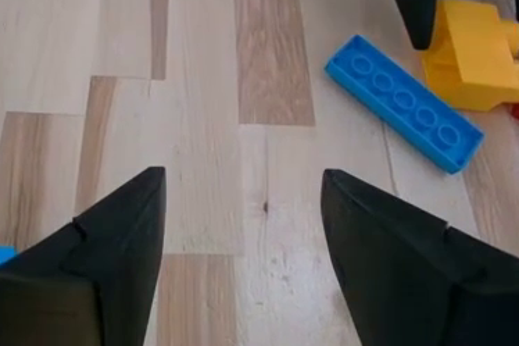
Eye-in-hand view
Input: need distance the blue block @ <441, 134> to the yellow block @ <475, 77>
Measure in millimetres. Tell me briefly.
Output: Between the blue block @ <441, 134> and the yellow block @ <475, 77>, the distance is 38 millimetres.
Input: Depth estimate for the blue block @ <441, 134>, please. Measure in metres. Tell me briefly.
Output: The camera sees the blue block @ <441, 134> at a depth of 0.265 metres.
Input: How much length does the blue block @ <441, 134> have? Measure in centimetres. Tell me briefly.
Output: The true length of the blue block @ <441, 134>, not its pixel size, is 9.8 centimetres.
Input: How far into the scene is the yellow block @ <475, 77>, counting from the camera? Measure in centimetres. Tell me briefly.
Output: From the lens, the yellow block @ <475, 77> is about 26.2 centimetres away.
